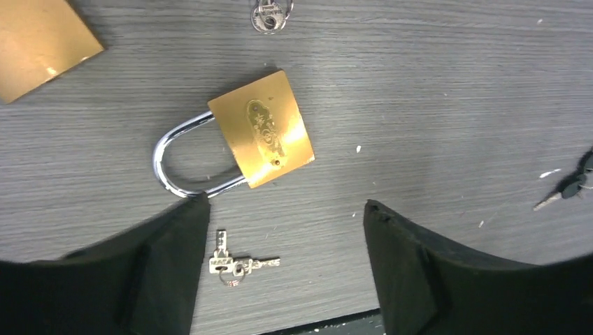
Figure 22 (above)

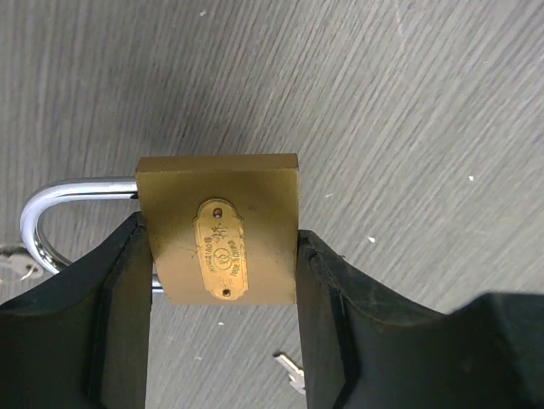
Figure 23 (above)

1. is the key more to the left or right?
left
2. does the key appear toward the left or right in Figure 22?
right
